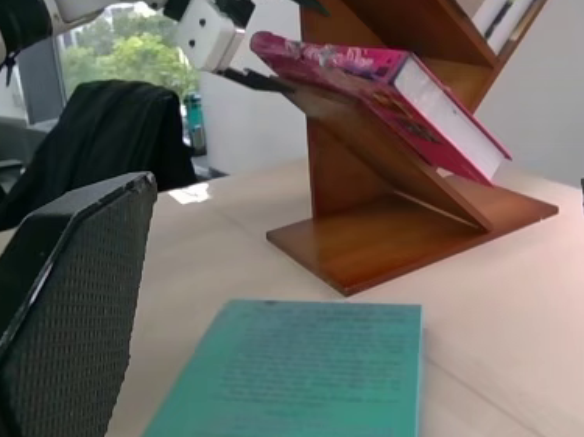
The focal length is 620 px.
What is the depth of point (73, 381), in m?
0.068
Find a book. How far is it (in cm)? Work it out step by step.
Position in the image: (293, 402)
Edge pixels: (164, 401), (418, 401)
Size in pixels = 418 − 164 = 254 px
Physical size ≈ 15.6 cm
Depth = focal length × physical size / size in pixels = 620 × 15.6 / 254 = 38.1 cm
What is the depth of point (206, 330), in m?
0.496
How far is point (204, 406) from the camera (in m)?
0.372
